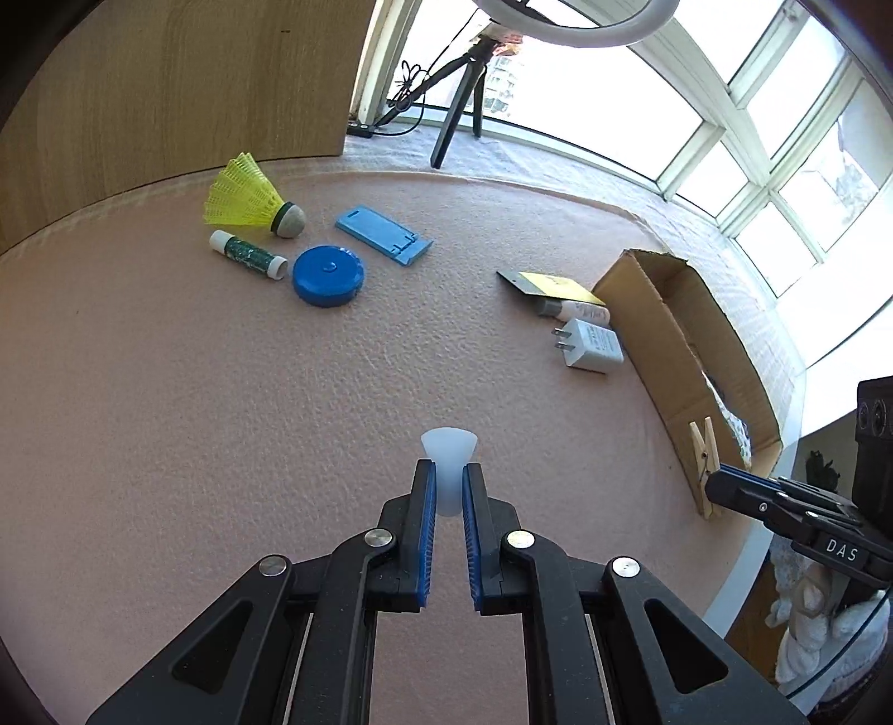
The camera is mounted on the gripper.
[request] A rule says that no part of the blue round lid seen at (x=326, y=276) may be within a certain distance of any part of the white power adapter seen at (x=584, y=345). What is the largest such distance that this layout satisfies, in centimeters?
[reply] 15 centimeters
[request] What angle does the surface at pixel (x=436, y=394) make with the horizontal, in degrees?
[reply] 0 deg
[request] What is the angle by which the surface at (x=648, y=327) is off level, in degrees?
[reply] 85 deg
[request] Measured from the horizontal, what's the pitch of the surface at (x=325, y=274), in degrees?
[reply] 1 deg
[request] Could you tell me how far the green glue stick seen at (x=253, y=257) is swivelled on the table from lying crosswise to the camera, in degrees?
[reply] 19 deg
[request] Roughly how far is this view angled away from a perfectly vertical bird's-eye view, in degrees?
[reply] 37 deg
